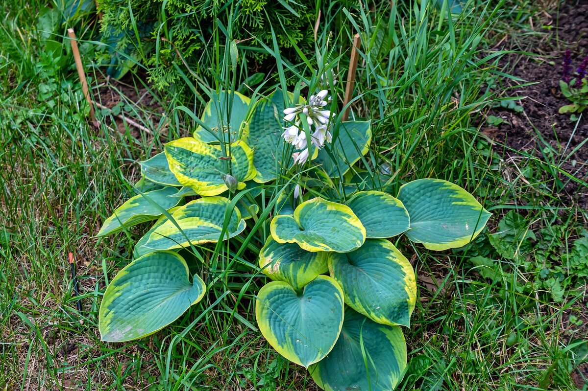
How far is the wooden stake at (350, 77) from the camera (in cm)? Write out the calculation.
Edges: (357, 33), (344, 121)
True size ≈ 40.6 cm
Size in pixels = √((357 - 344)² + (121 - 33)²) = 89 px
Focal length ≈ 480 px
Depth = focal length · true size / size in pixels = 480 · 40.6 / 89 = 219.0 cm
